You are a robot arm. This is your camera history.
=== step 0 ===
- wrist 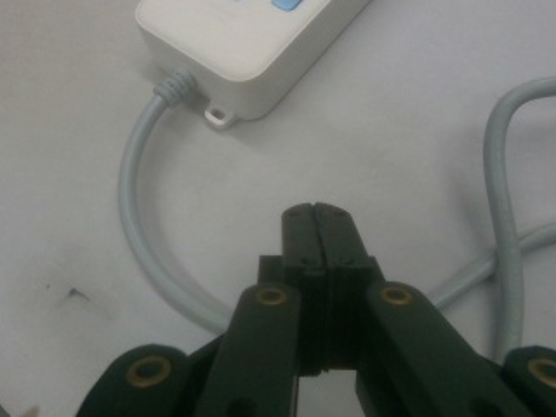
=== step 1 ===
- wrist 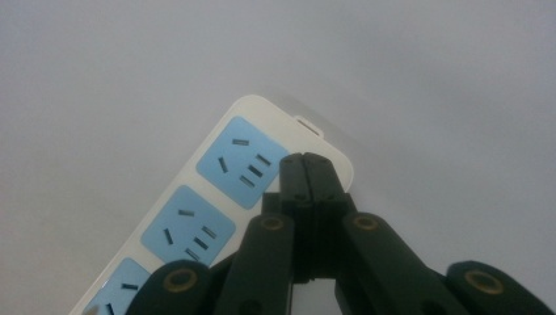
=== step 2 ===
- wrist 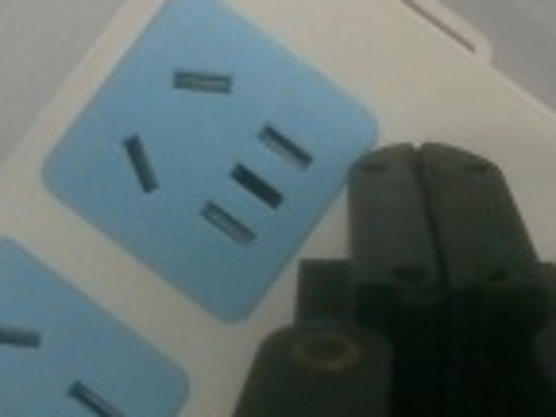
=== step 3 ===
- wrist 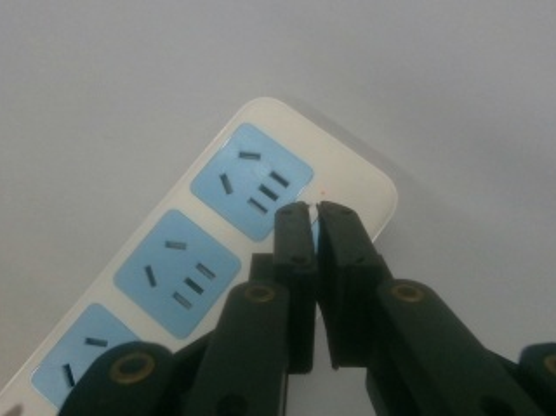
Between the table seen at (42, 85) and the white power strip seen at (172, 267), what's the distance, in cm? About 12 cm
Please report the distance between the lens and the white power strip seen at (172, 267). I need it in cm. About 13 cm
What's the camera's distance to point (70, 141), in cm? About 17 cm
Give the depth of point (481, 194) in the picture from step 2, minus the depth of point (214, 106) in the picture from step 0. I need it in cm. -8 cm
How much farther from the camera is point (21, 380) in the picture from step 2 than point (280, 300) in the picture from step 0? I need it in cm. 4 cm
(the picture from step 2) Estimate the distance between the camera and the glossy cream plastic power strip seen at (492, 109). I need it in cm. About 11 cm
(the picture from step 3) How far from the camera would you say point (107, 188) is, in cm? About 17 cm
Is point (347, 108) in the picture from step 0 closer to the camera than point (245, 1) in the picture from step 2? No
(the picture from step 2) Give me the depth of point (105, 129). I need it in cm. About 11 cm
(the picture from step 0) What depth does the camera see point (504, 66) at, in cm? About 17 cm
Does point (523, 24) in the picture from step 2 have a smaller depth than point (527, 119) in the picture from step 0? Yes
